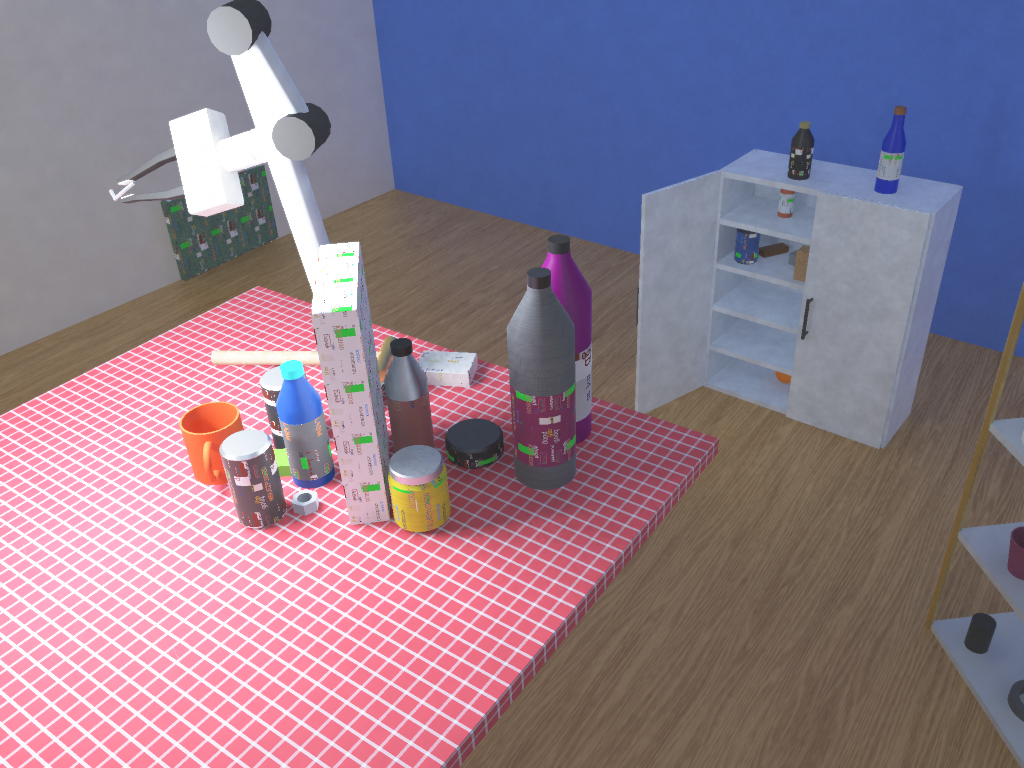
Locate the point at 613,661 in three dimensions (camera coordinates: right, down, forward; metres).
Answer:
(0.241, 0.660, 2.129)

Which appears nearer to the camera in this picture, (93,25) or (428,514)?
(428,514)

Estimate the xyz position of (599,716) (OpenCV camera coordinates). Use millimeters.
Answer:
(196, 743, 2002)

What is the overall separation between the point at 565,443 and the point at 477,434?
0.15 metres

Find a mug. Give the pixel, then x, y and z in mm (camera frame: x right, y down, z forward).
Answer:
[210,442], at (-419, 81, 1244)

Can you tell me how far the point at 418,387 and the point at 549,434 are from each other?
196 millimetres

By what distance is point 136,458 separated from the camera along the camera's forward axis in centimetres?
134.9

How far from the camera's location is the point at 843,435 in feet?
9.27

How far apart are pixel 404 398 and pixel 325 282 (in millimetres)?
219

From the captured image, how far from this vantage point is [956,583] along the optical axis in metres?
2.29

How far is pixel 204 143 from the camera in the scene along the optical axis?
1213 millimetres

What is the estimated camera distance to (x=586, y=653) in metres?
2.15

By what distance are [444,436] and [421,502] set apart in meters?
0.23

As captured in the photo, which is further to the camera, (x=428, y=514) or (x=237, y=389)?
(x=237, y=389)

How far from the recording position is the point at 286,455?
51.41 inches

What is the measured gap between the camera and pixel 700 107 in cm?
354.1

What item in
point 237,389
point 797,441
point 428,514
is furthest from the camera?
point 797,441

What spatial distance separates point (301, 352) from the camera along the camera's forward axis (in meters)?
1.55
